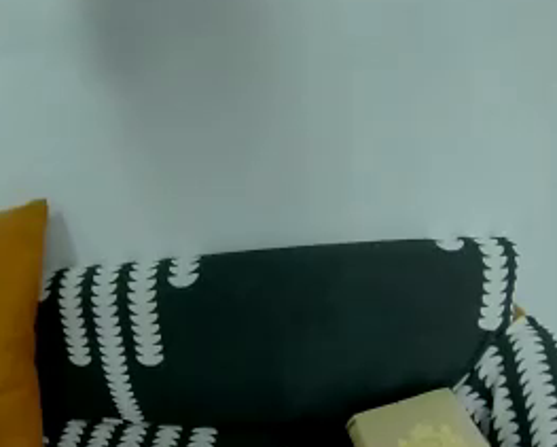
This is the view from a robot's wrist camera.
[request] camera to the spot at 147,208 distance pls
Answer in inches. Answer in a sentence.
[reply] From where the picture was taken, the spot at 147,208 is about 18.7 in away.
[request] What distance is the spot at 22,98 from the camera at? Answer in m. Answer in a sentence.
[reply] The distance from the camera to the spot at 22,98 is 0.392 m.
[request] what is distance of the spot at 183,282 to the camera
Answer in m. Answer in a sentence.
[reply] Looking through the camera, the spot at 183,282 is about 0.452 m away.
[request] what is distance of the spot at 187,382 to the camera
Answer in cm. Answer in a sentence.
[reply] Seen from the camera, the spot at 187,382 lies at a depth of 45.7 cm.
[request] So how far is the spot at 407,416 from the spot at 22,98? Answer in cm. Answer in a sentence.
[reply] Measured point to point, the spot at 407,416 and the spot at 22,98 are 73.6 cm apart.
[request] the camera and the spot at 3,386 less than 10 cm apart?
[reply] No.
